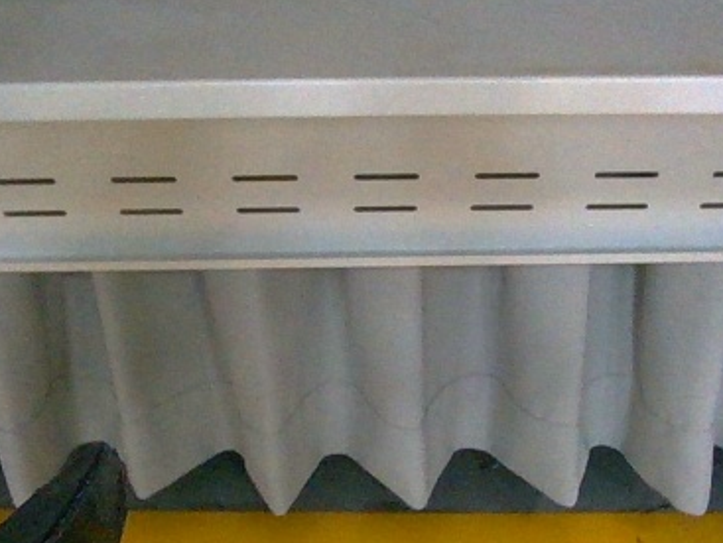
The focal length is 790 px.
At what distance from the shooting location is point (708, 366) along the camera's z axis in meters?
0.73

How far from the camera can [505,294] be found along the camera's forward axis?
77.1 centimetres

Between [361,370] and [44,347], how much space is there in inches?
11.92

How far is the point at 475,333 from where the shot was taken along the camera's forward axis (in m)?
0.78

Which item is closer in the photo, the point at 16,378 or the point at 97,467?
the point at 97,467

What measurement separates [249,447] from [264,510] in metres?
0.09

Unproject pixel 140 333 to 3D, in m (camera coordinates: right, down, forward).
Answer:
(-0.216, 0.061, 0.761)

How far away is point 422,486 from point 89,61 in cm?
45.8

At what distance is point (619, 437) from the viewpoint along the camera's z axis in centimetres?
71.3

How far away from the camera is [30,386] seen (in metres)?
0.71

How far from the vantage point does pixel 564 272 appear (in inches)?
28.15

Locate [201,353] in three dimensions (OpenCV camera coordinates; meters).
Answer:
(-0.153, 0.078, 0.748)

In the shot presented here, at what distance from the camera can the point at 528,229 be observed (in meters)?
0.65

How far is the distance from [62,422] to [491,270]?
0.42 metres

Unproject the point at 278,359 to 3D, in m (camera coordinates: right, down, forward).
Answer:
(-0.079, 0.084, 0.749)

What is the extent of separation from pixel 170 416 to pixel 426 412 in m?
0.23

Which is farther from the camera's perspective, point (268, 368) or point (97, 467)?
point (268, 368)

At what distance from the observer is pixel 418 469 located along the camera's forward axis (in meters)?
0.71

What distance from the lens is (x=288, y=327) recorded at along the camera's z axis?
0.77 meters

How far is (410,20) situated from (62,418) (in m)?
0.46

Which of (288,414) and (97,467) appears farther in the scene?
(288,414)
